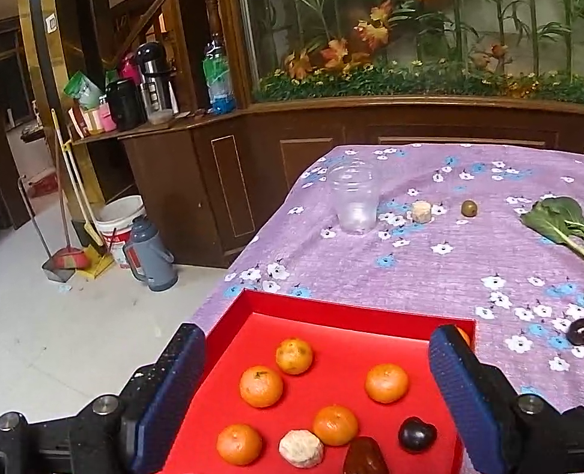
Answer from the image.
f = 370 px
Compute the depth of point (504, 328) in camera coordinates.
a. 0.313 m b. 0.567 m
a.
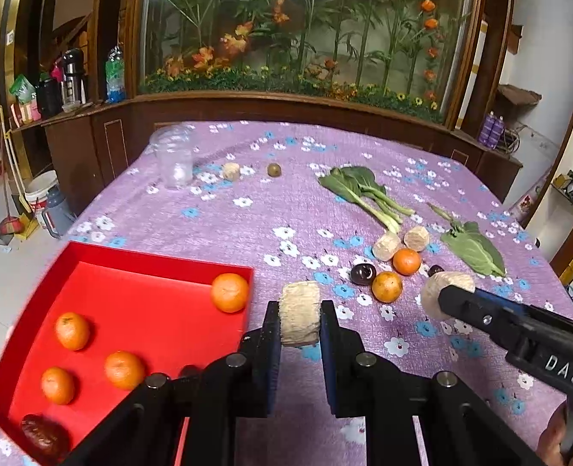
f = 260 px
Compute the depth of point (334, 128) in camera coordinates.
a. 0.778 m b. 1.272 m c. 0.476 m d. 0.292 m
b.
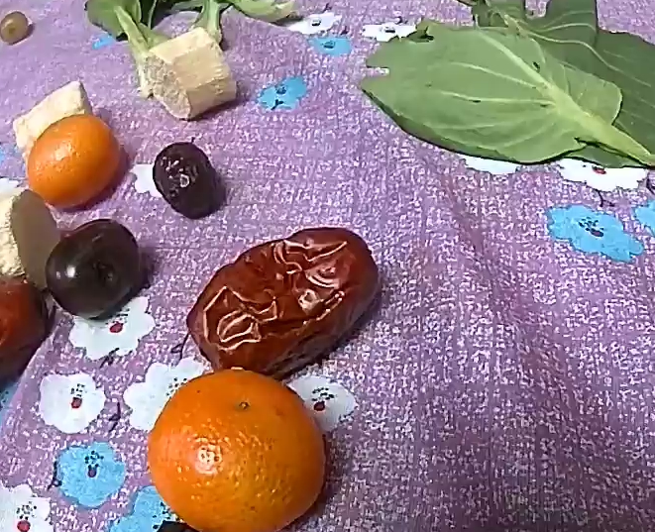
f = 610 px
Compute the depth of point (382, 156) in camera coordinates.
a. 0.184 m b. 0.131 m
a.
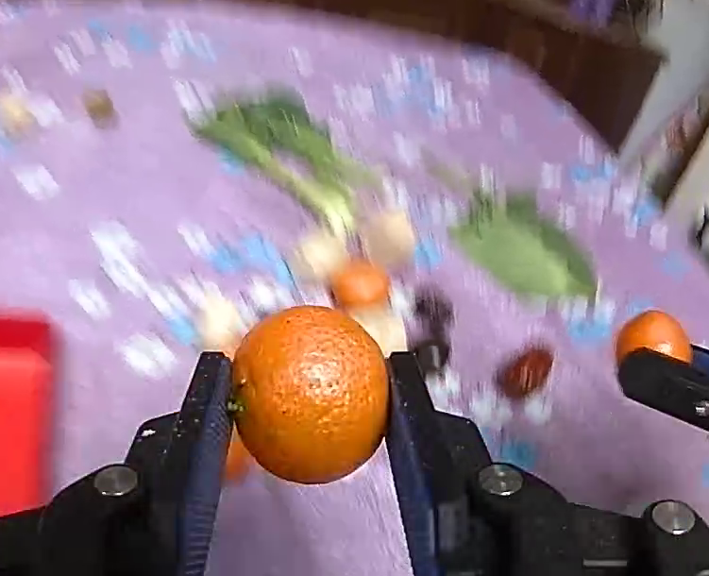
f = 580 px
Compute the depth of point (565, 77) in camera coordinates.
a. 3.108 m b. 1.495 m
b.
